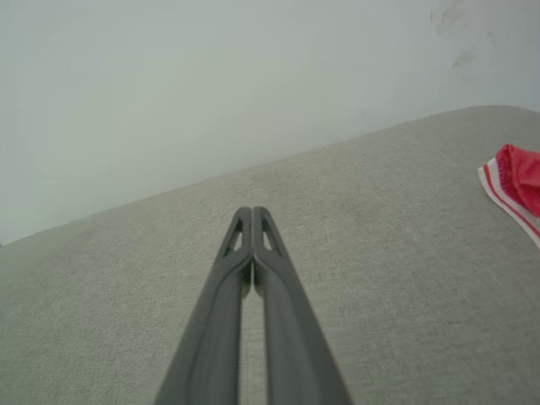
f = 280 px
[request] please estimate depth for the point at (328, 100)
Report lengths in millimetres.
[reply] Its depth is about 603mm.
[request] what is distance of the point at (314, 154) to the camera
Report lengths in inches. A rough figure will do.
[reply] It's roughly 17in from the lens.
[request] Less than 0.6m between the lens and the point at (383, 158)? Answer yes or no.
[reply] yes
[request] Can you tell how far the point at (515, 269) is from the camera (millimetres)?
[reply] That's 195mm.
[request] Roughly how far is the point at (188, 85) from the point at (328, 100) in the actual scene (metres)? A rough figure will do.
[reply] Roughly 0.30m in a straight line.
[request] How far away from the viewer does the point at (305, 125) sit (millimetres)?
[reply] Somewhere near 631mm.
